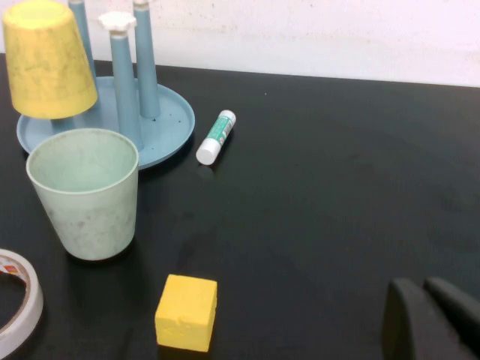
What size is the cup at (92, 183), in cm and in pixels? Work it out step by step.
True span ≈ 9.8 cm
Edge pixels: (67, 131), (124, 247)
Span in pixels = sqrt((124 - 67)^2 + (247 - 131)^2) = 129 px
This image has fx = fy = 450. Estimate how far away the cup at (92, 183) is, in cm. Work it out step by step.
Depth = focal length * true span / span in pixels = 450 * 9.8 / 129 = 34.2 cm
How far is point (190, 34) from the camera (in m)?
0.576
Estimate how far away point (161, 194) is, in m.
0.411
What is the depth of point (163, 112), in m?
0.508
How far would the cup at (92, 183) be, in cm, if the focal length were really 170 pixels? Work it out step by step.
Depth = focal length * true span / span in pixels = 170 * 9.8 / 129 = 12.9 cm
